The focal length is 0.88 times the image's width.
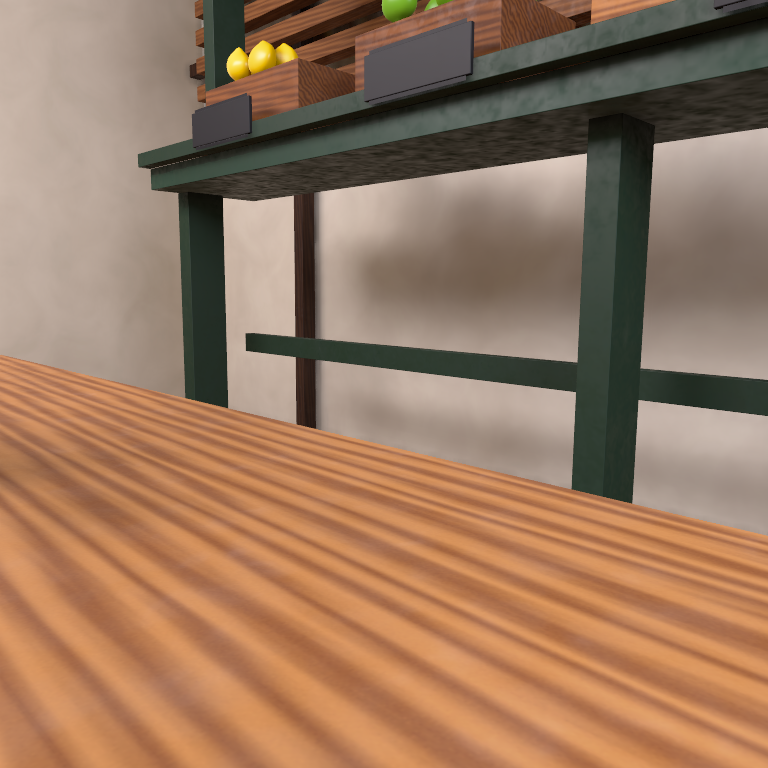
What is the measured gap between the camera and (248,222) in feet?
13.103

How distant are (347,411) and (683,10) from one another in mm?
2576

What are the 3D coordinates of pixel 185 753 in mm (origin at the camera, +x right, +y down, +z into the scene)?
(-69, 129, 239)

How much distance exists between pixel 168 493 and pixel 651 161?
1.425m

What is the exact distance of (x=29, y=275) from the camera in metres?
3.609

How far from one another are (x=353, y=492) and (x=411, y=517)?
0.073 meters

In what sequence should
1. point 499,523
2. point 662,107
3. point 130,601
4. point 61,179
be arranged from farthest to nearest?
point 61,179 > point 662,107 > point 499,523 > point 130,601

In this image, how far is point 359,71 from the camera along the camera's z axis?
184.9 cm

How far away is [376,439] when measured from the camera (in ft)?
11.152

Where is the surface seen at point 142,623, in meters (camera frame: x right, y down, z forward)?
(-0.117, 0.116, 0.330)

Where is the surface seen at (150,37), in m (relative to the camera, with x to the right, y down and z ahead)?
(-1.342, -1.991, 3.931)

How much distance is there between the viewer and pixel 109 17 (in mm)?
3759

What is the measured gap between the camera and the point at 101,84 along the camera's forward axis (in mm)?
3766

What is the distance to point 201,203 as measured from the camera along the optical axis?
2.770 m

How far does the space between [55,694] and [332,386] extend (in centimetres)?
333.1

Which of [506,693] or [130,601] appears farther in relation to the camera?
[130,601]

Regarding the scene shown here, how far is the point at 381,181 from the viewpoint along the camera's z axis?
2426 millimetres

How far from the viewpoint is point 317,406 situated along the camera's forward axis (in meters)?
3.704

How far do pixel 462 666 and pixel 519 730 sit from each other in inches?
1.80

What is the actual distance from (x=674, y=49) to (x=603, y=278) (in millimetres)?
464

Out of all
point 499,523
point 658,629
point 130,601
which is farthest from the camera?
point 499,523

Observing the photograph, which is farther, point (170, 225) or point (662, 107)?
point (170, 225)

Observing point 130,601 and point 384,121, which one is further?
point 384,121
